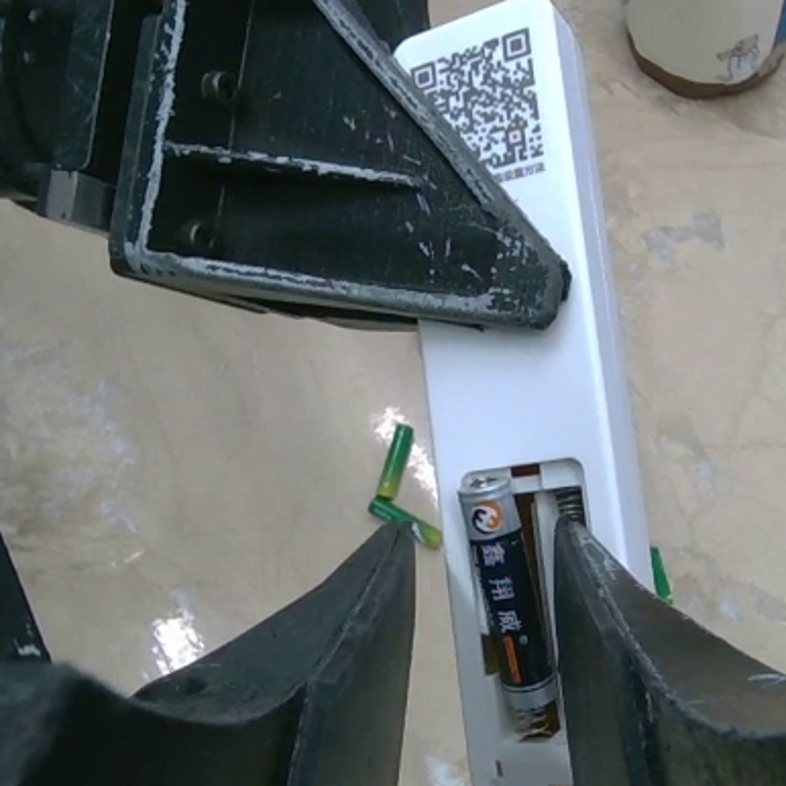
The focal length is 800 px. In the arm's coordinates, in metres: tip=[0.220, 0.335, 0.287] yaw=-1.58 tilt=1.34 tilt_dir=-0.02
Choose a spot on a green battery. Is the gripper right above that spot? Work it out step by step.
Green battery: pixel (396, 465)
Where the gripper would land: (483, 538)
Error right in the picture: about -0.043 m
Error up in the picture: about 0.135 m
Picture right, in the arm's axes = (cos(yaw), sin(yaw)) = (cos(-1.58), sin(-1.58)) = (-0.009, -1.000)
Picture up, in the arm's axes = (-sin(yaw), cos(yaw)) = (1.000, -0.009)
Move = error right * picture right + error up * picture up = -0.043 * (-0.009, -1.000) + 0.135 * (1.000, -0.009) = (0.135, 0.042) m
New position = tip + move = (0.220, 0.335) + (0.135, 0.042) = (0.355, 0.377) m
Distance to move = sqrt(0.135^2 + 0.042^2) = 0.141 m
Lined up (within 0.02 m)? 0.141 >= 0.02, so no
